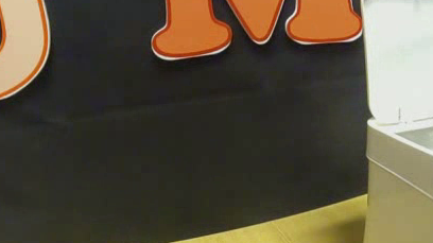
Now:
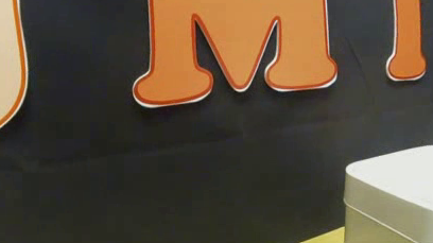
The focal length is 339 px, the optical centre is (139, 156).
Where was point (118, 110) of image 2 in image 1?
[139, 65]
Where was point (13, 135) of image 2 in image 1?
[40, 91]
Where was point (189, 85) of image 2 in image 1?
[207, 37]
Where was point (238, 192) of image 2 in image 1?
[264, 146]
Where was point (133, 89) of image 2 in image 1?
[151, 43]
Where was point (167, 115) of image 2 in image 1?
[188, 67]
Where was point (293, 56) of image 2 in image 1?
[313, 10]
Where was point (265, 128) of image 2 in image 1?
[290, 82]
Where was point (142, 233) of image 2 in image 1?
[170, 187]
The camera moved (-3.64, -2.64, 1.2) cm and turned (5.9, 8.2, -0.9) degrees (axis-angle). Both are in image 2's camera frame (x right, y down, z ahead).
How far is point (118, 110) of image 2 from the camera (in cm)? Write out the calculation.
Same point in image 1: (139, 65)
Lens distortion: too large to triangulate
Estimated depth ~ 46.5 cm
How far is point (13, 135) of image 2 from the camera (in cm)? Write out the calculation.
Same point in image 1: (40, 91)
Lens distortion: too large to triangulate
Estimated depth ~ 44.8 cm
